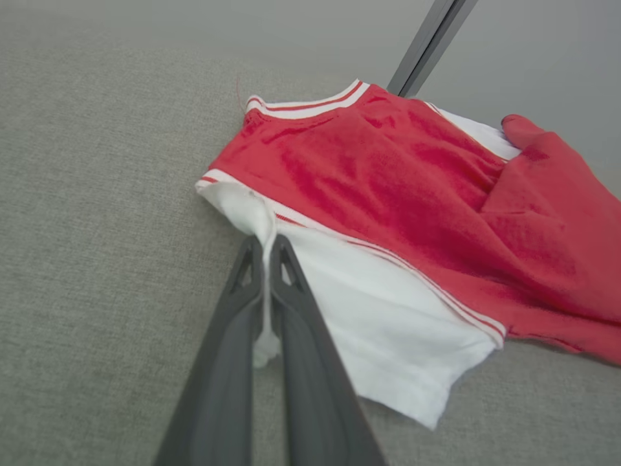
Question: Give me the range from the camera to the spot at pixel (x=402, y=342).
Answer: 13.8 cm

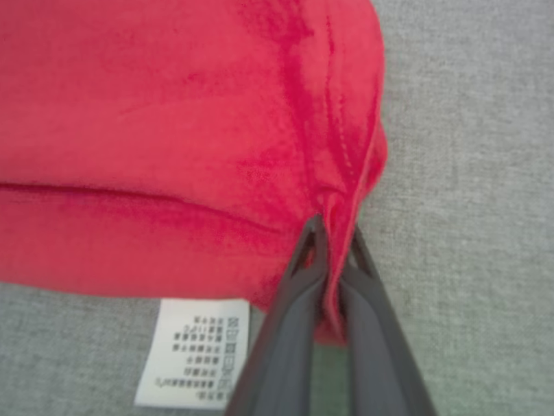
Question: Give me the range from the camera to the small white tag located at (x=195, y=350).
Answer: 9.4 cm

